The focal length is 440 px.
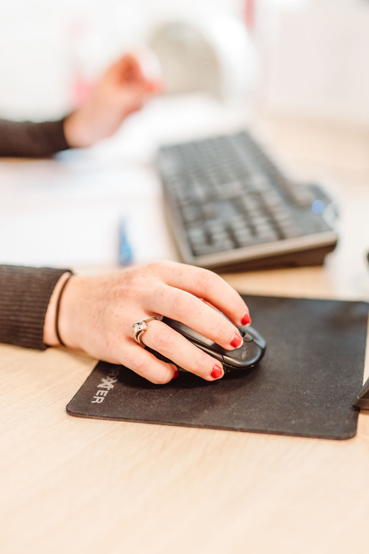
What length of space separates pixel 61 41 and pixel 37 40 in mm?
74

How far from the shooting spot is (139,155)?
0.91 metres

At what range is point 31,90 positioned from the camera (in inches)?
53.8

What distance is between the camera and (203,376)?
14.7 inches

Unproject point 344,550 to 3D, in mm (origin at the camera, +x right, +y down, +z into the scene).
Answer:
(93, 159, 256)

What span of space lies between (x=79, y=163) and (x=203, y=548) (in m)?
0.78

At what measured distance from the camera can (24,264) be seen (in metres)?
0.52

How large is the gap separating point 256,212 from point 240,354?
0.27m

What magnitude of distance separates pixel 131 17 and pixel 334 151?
1024 millimetres

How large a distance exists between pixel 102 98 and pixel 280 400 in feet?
2.50

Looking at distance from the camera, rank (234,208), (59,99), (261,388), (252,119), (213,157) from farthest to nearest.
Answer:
(59,99), (252,119), (213,157), (234,208), (261,388)

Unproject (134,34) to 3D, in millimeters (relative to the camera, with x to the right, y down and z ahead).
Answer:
(-177, -858, 1561)

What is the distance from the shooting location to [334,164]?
0.87m

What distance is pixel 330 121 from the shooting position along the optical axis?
38.7 inches

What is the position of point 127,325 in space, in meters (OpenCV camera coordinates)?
(-0.05, 0.04, 0.40)

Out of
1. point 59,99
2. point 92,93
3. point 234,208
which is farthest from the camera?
point 59,99

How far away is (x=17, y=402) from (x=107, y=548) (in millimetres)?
163

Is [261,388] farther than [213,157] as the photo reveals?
No

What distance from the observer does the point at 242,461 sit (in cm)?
31

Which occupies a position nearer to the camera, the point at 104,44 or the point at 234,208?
the point at 234,208

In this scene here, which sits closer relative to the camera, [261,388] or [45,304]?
[261,388]

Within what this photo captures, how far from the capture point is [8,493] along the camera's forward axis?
0.30 meters

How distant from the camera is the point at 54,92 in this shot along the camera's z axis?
1409mm
